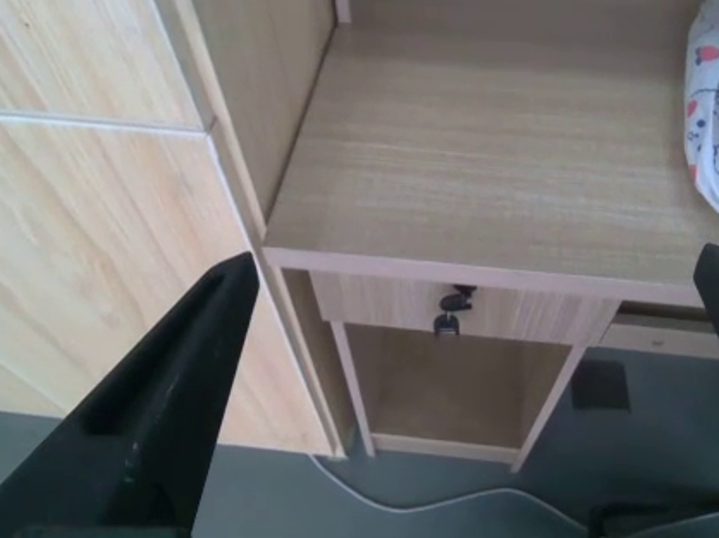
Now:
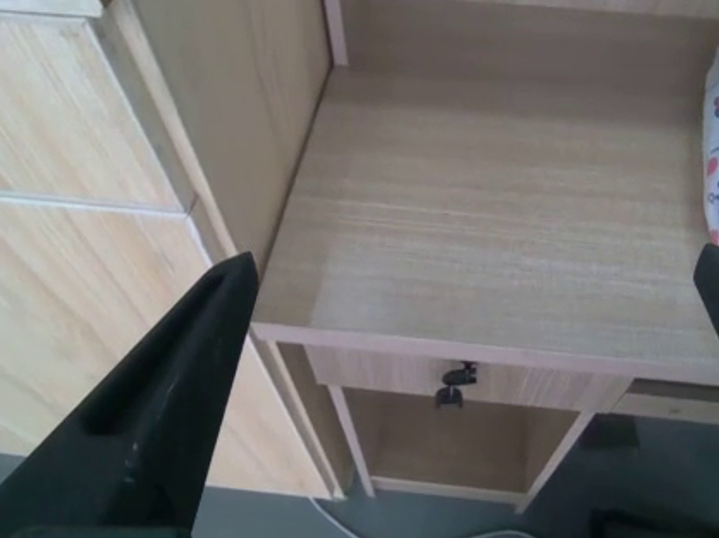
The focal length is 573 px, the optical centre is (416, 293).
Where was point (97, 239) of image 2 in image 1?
[122, 162]
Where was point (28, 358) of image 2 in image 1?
[49, 298]
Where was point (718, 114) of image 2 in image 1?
[698, 62]
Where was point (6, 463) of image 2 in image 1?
[20, 426]
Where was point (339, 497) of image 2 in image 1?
[340, 456]
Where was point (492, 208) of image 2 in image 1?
[487, 149]
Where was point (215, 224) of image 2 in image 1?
[231, 146]
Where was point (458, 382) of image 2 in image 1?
[454, 308]
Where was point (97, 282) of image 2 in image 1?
[119, 210]
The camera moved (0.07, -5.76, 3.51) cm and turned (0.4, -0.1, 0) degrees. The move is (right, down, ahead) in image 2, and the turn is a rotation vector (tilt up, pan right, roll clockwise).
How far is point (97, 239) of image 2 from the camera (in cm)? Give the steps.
In image 1: (122, 162)
Lens distortion: small
Corrected for the turn = (122, 162) rotated by (-0.4, 0.1, 0) degrees = (124, 166)
Parallax in y = 166 - 239 = -73 px
Pixels from centre = 166 - 293 = -127 px
Depth = (focal length * move down - pixels from centre * move ahead) / parallax = (573 * (-5.76) - (-127) * 3.51) / (-73) = (-3300.48 - (-445.77)) / (-73) = -2854.71 / (-73) = 39.1 cm
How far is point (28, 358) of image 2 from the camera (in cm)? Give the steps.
In image 1: (49, 298)
Lens distortion: small
Corrected for the turn = (49, 298) rotated by (-0.4, 0.1, 0) degrees = (50, 302)
Parallax in y = 302 - 358 = -56 px
Pixels from centre = 302 - 293 = 9 px
Depth = (focal length * move down - pixels from centre * move ahead) / parallax = (573 * (-5.76) - 9 * 3.51) / (-56) = (-3300.48 - 31.59) / (-56) = -3332.07 / (-56) = 59.5 cm
